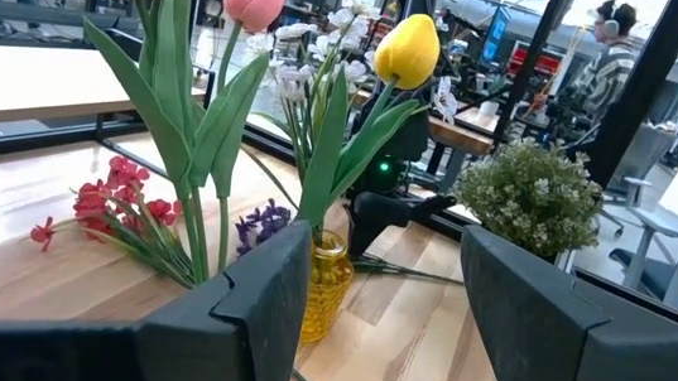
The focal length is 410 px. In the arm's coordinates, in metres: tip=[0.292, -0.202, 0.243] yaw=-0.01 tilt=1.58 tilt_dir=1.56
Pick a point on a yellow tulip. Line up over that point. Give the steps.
Yellow tulip: at (405, 51)
Where the gripper would land: below the image
Gap right in the image ≈ 0.000 m
Gap up in the image ≈ 0.125 m
Image right, in the arm's axes = (cos(yaw), sin(yaw)) = (cos(-0.01), sin(-0.01)) = (1.000, -0.010)
Image up, in the arm's axes = (-sin(yaw), cos(yaw)) = (0.010, 1.000)
Move = gap right · image right + gap up · image up = 0.000 · (1.000, -0.010) + 0.125 · (0.010, 1.000) = (0.001, 0.125) m
Target = tip + move = (0.292, -0.202) + (0.001, 0.125) = (0.293, -0.077) m
Distance to move = √(0.001² + 0.125²) = 0.125 m
Lined up already (within 0.02 m)? 0.125 ≥ 0.02, so no
